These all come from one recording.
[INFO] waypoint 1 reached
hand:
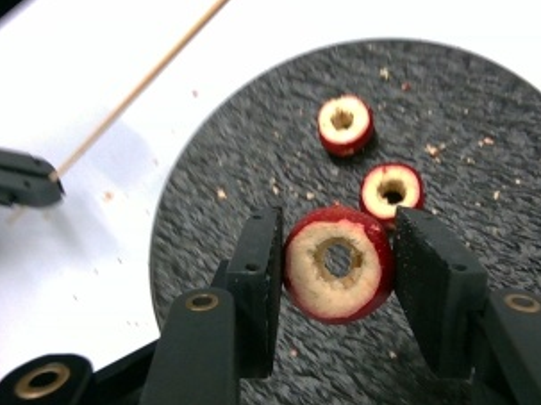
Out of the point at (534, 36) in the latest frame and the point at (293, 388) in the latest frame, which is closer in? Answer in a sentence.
The nearer one is the point at (293, 388) in the latest frame.

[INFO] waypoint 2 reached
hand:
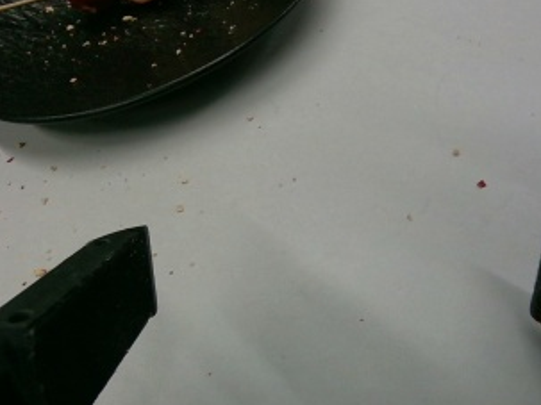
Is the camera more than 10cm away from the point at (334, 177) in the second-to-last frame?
yes

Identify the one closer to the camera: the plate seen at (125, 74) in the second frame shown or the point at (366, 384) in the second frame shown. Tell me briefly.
Closer: the point at (366, 384) in the second frame shown

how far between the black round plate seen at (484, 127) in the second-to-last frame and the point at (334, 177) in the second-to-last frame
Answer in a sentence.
I get 7.6cm.

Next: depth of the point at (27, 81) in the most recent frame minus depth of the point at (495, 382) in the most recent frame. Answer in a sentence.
The point at (27, 81) in the most recent frame is 11.9cm farther back.

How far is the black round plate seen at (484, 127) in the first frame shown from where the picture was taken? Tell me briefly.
Close to 17.6cm.

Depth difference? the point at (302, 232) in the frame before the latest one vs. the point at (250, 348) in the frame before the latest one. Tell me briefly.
Roughly 2.1cm.

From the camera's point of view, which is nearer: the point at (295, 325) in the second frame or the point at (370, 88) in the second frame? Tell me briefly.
Going with the point at (295, 325) in the second frame.

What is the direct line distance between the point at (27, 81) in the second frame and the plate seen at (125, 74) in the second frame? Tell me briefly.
About 5.5cm apart.

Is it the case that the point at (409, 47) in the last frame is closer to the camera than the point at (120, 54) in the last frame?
yes

